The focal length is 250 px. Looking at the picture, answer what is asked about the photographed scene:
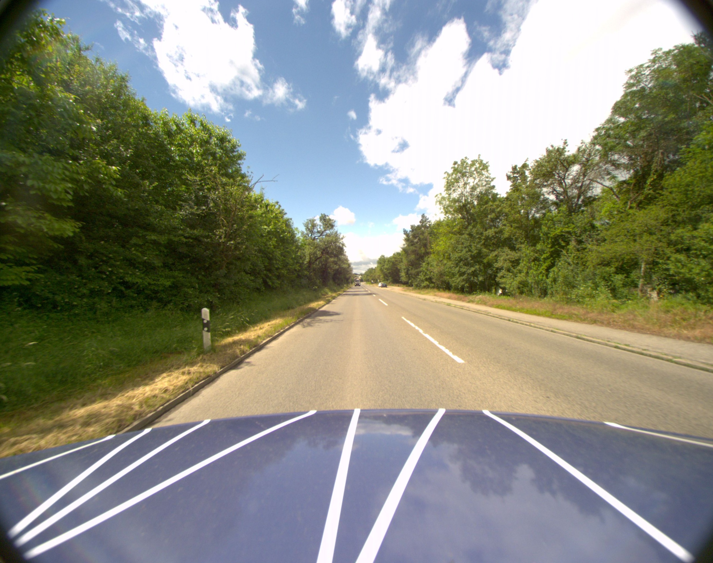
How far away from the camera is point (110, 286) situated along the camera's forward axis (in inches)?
282

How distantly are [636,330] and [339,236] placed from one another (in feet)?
89.1

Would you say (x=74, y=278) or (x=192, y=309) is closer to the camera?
(x=74, y=278)

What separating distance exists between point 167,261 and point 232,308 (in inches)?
125

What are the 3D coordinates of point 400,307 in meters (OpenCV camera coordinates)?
(2.63, 1.46, 15.63)

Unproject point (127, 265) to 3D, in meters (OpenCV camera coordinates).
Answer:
(-7.42, -0.62, 8.07)

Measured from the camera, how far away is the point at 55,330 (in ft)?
19.7

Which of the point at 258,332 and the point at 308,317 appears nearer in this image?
the point at 258,332

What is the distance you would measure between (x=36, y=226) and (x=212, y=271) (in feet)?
15.9

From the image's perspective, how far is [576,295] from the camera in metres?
12.5

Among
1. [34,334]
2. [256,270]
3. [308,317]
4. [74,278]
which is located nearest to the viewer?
[34,334]

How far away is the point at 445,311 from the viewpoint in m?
14.3

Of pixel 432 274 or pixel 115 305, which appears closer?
pixel 115 305

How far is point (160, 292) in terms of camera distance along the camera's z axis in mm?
8385

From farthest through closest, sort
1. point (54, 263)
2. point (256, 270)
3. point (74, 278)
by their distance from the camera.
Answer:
point (256, 270) > point (54, 263) > point (74, 278)

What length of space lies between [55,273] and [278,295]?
43.2 feet

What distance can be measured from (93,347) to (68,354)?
20.5 inches

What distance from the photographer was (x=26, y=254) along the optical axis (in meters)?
5.94

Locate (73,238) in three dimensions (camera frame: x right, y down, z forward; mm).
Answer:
(-6133, -994, 5395)

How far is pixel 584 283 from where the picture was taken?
510 inches

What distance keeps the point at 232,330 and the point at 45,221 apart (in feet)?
16.9

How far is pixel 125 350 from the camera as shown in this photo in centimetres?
530

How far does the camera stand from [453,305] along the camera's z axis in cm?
1766
